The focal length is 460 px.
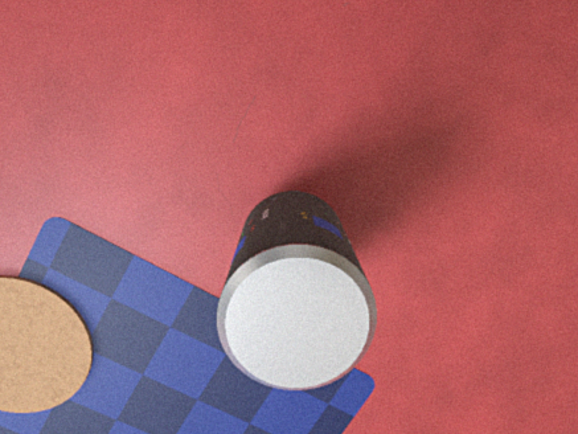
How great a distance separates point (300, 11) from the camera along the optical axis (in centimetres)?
27.1

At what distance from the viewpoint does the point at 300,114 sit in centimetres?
28.5

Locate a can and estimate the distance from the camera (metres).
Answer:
(295, 297), 0.182 metres

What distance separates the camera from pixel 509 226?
0.993 ft

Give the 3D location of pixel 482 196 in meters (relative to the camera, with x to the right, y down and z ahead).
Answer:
(0.127, -0.013, 0.297)

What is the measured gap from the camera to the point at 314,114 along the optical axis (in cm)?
28.5

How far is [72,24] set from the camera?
27.3 centimetres

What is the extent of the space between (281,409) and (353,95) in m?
0.224

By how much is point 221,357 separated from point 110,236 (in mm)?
110

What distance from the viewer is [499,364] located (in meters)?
0.328

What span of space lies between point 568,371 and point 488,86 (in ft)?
0.720

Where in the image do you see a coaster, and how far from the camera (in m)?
[12, 344], 0.314 m

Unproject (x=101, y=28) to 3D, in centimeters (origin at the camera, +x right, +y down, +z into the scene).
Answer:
(-10.4, -10.5, 27.3)

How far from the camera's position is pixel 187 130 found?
287mm

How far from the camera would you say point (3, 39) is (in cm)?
27.5
